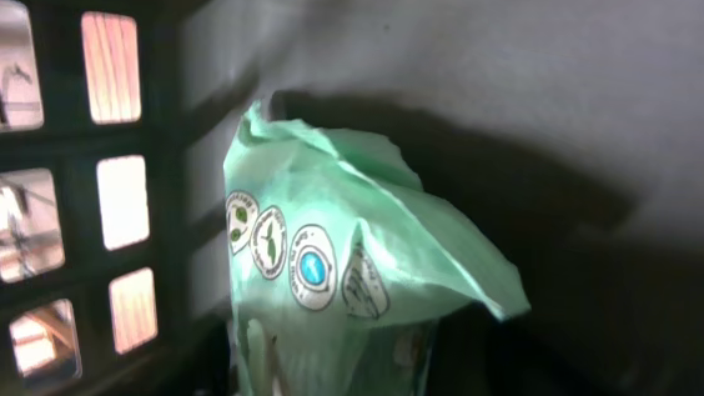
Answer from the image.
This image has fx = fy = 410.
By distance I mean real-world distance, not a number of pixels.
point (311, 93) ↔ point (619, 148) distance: 2.7 in.
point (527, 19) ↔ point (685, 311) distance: 2.4 in.
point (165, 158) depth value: 4.8 in.
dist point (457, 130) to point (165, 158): 3.4 in.
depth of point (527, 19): 3.0 in.
